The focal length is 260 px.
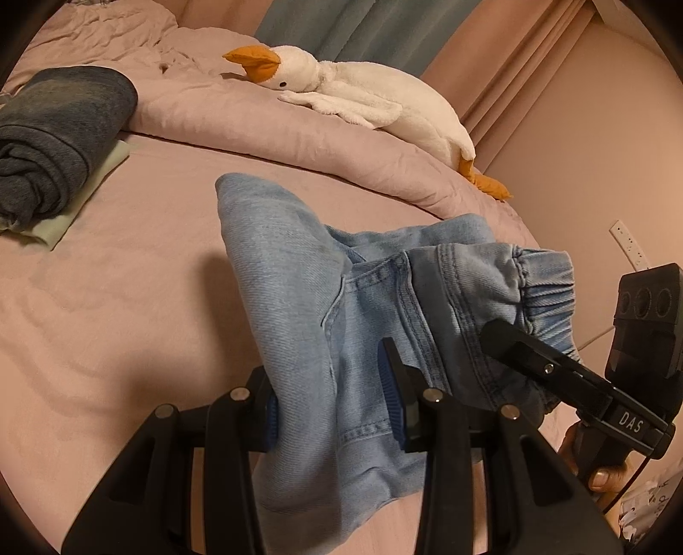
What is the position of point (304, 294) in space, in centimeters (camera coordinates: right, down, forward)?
(-1.5, 0.5, 10.9)

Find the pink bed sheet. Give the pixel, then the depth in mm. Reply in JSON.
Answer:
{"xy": [127, 299], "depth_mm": 144}

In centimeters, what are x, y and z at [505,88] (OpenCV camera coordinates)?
(83.5, -99.0, 86.8)

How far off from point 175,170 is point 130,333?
0.201 meters

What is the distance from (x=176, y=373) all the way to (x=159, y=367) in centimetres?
1.2

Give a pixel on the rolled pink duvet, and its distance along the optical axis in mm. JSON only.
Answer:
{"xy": [255, 124], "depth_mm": 288}

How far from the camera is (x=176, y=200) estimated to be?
0.718ft

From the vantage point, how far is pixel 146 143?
0.237 meters

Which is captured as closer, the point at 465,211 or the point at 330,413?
the point at 330,413

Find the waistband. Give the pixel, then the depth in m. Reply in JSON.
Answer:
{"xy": [546, 294], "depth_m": 0.114}

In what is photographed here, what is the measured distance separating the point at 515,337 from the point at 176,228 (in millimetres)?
261

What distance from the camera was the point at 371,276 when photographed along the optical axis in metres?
0.148

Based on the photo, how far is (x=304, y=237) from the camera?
0.120m

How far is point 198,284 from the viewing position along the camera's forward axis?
18.3cm

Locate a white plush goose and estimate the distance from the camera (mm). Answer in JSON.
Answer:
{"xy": [363, 94], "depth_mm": 455}

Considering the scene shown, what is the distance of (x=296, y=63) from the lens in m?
0.396

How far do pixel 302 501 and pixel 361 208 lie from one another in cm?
34.9

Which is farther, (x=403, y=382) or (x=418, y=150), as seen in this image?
(x=418, y=150)

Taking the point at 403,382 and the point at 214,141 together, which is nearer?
the point at 403,382

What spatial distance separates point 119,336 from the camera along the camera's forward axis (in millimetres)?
127

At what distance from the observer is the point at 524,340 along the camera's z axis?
10.0 cm
